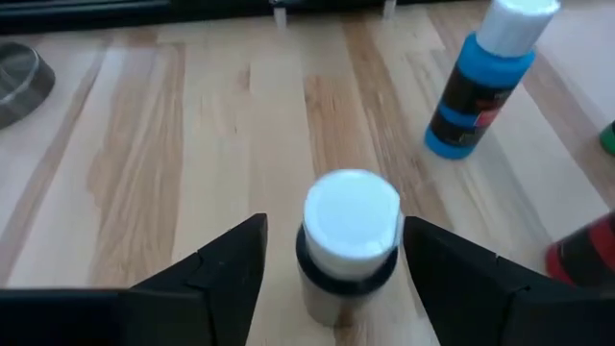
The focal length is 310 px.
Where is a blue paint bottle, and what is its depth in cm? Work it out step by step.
Position in the image: (496, 56)
Opposite edges: (459, 58), (515, 86)
Span in pixels = sqrt((515 - 459)^2 + (86 - 58)^2) = 63 px
Physical span: about 3.2 cm
Distance from the camera = focal length * physical span / span in pixels = 310 * 3.2 / 63 = 15.7 cm
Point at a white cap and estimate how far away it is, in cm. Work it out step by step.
Position in the image: (353, 219)
Opposite edges: (353, 169), (353, 279)
Span in pixels = 279 - 169 = 110 px
Physical span: about 3.2 cm
Distance from the camera = focal length * physical span / span in pixels = 310 * 3.2 / 110 = 9.0 cm
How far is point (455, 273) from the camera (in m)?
0.074
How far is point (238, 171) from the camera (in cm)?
21.4
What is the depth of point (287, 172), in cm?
21.2
